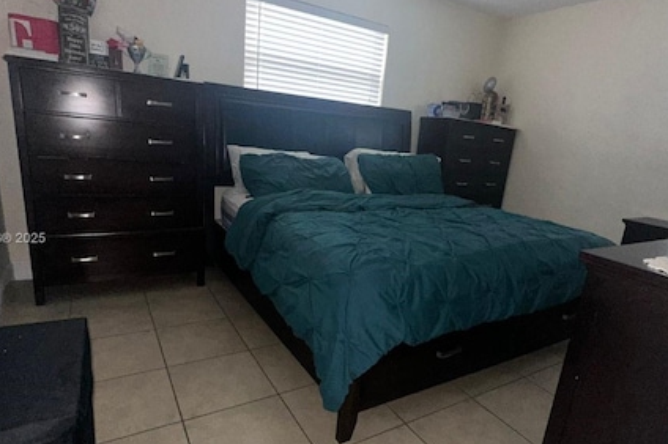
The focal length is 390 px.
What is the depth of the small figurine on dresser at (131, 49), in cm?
243.0
